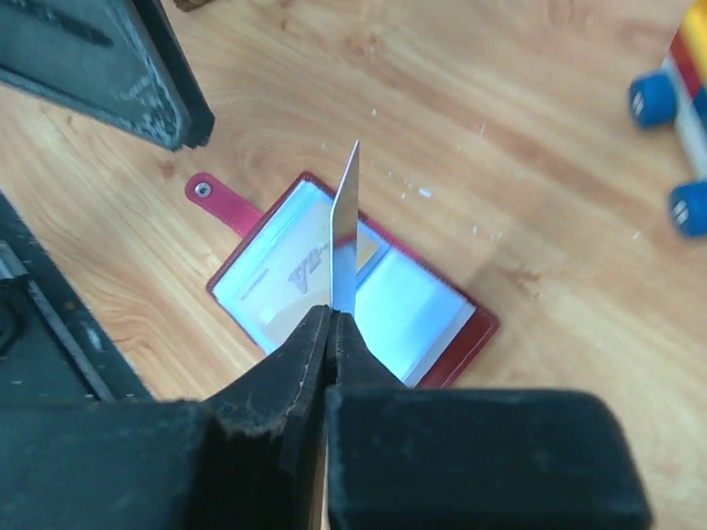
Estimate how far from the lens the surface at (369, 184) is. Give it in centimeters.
30.1 centimetres
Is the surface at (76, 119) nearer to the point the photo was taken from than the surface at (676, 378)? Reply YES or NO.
NO
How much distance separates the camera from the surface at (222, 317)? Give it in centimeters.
30.7 centimetres
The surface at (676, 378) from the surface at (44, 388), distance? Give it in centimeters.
39.2 centimetres
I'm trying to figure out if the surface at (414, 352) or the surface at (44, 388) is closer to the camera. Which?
The surface at (414, 352)
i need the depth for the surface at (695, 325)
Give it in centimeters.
22.7 centimetres
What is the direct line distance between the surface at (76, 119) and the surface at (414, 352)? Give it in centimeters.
36.0 centimetres
